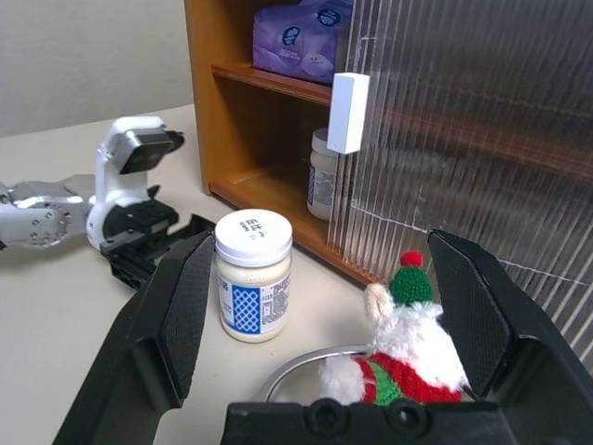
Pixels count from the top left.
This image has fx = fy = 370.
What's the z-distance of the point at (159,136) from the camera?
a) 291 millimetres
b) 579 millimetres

a) 291 millimetres

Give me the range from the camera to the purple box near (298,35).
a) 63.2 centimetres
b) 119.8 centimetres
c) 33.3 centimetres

c) 33.3 centimetres

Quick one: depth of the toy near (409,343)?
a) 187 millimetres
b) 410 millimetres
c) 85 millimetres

a) 187 millimetres

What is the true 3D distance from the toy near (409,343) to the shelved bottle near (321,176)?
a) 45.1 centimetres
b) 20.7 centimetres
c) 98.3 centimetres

b) 20.7 centimetres

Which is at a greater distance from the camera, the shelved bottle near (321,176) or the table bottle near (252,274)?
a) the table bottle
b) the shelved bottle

b) the shelved bottle

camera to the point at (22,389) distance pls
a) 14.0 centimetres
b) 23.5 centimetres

b) 23.5 centimetres

